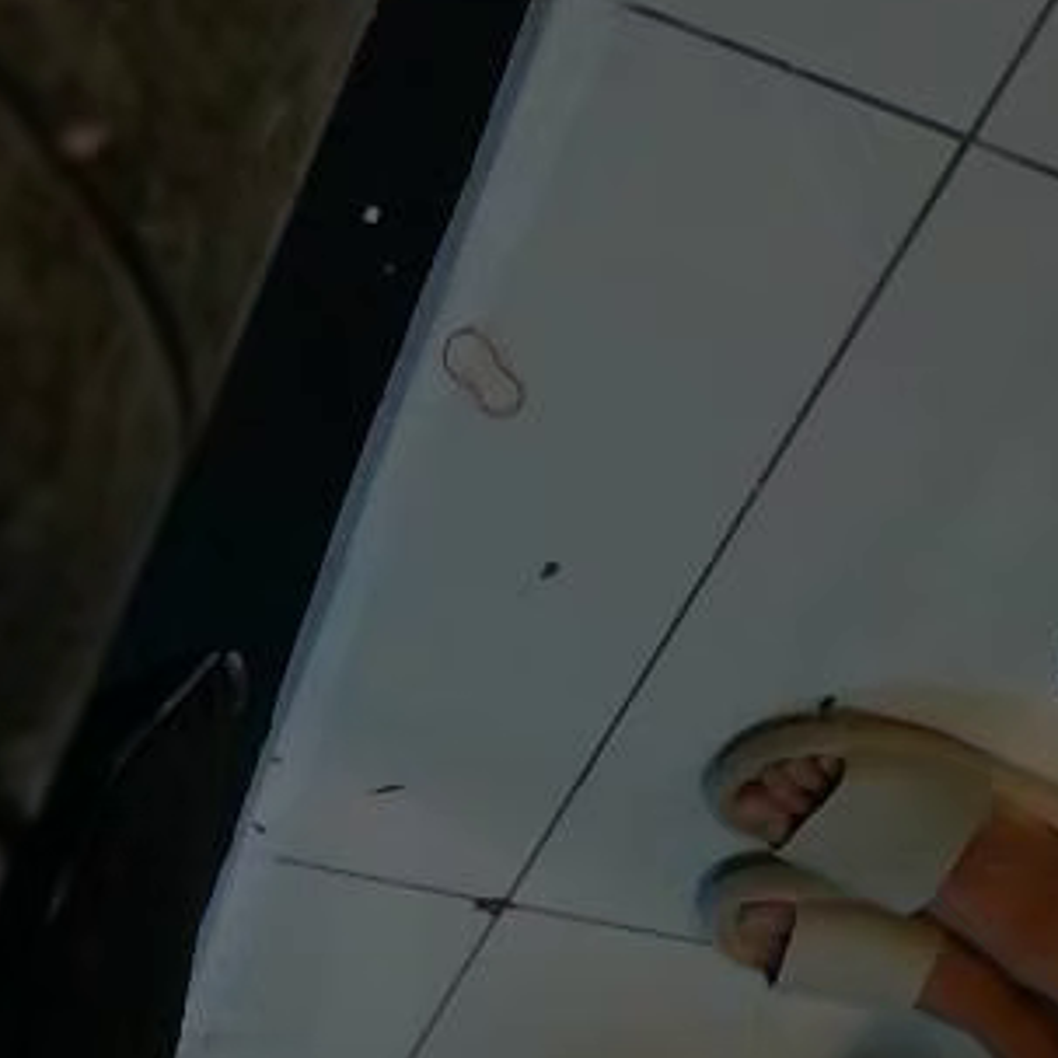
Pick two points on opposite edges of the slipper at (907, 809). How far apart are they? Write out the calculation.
Physical span ~ 10.5 cm
Edge pixels: (872, 898), (938, 733)
Span in the image = sqrt((938 - 872)**2 + (898 - 733)**2) = 178 px
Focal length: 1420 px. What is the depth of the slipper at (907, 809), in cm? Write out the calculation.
Depth = focal length * physical span / span in the image = 1420 * 10.5 / 178 = 83.8 cm
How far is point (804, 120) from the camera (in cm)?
57.2
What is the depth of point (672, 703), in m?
0.75
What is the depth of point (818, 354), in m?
0.64
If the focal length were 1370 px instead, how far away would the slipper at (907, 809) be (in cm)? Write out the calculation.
Depth = focal length * physical span / span in the image = 1370 * 10.5 / 178 = 80.8 cm
